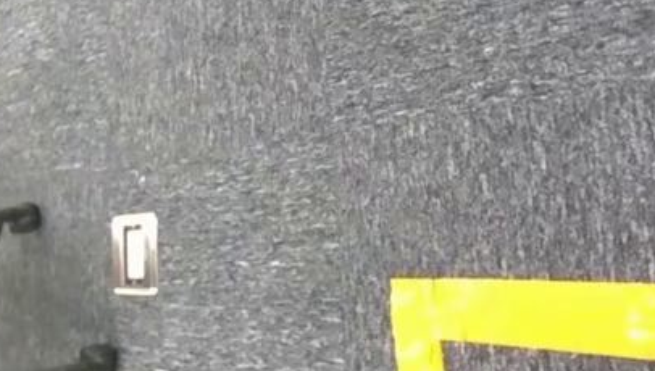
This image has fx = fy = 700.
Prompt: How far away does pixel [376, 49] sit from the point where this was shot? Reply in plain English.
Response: The z-distance from the camera to pixel [376, 49] is 28.9 inches.

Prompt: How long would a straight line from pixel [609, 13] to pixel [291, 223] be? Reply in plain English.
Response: The distance from pixel [609, 13] to pixel [291, 223] is 16.5 inches.

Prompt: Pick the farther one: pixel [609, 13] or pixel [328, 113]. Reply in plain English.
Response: In terms of distance to the camera, between pixel [609, 13] and pixel [328, 113] the larger belongs to pixel [328, 113].

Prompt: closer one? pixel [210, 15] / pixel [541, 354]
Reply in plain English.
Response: Pixel [210, 15] and pixel [541, 354] differ in depth, and the closer of them is pixel [541, 354].

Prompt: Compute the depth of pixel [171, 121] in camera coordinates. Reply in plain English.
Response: Pixel [171, 121] lies at roughly 38.8 inches from the camera.

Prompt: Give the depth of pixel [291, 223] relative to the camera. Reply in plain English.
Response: The picture puts pixel [291, 223] at a depth of 32.4 inches.

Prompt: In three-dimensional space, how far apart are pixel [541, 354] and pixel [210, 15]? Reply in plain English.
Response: The distance separating pixel [541, 354] and pixel [210, 15] is roughly 23.6 inches.

